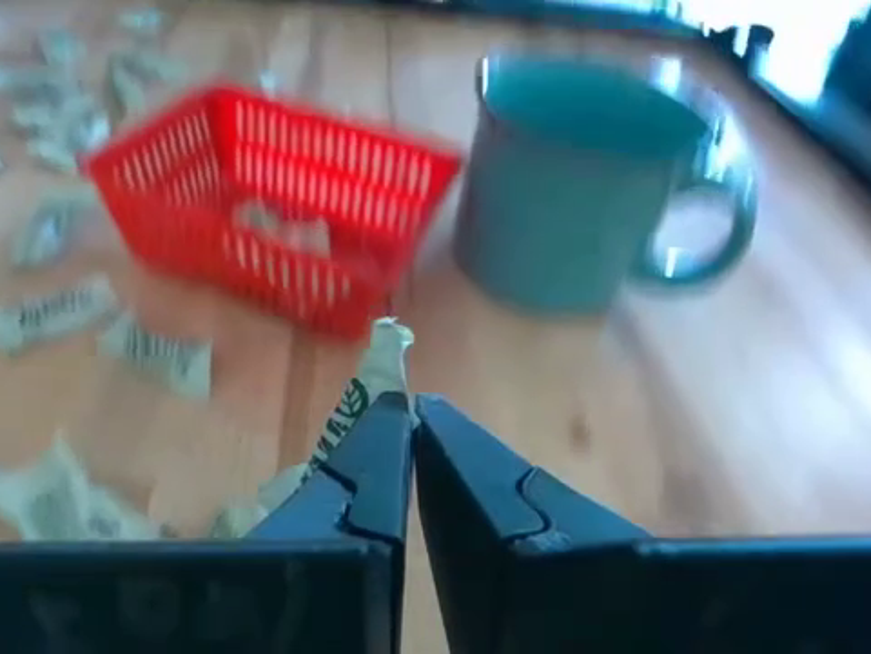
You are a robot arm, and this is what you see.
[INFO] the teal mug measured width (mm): 128
